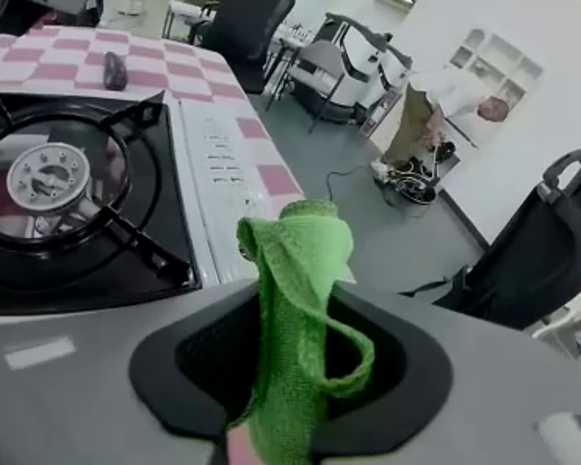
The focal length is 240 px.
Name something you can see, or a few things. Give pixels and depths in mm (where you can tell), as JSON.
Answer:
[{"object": "cloth", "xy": [296, 315], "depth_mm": 82}, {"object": "stove", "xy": [57, 185]}]

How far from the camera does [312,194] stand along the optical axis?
166.0 cm

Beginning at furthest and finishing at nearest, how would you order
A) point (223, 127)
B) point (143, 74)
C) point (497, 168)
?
1. point (497, 168)
2. point (143, 74)
3. point (223, 127)

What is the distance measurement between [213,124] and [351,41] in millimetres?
2329

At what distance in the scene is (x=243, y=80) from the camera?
115.8cm

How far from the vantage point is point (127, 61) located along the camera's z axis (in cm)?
34.7

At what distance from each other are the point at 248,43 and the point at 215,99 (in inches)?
51.66

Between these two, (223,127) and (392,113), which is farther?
(392,113)

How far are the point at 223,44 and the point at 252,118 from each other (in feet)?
4.383

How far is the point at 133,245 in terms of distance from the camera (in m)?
0.147

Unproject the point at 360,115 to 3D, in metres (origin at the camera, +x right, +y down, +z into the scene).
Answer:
(0.894, -1.436, 2.608)

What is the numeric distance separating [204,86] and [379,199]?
1.860m

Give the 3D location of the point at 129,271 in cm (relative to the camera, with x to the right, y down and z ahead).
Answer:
(-10.2, 3.0, 14.0)

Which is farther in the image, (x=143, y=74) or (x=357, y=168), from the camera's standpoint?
(x=357, y=168)

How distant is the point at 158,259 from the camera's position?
151mm

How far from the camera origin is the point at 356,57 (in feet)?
5.933

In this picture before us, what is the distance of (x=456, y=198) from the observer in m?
2.501

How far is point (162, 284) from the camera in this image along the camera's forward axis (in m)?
0.147
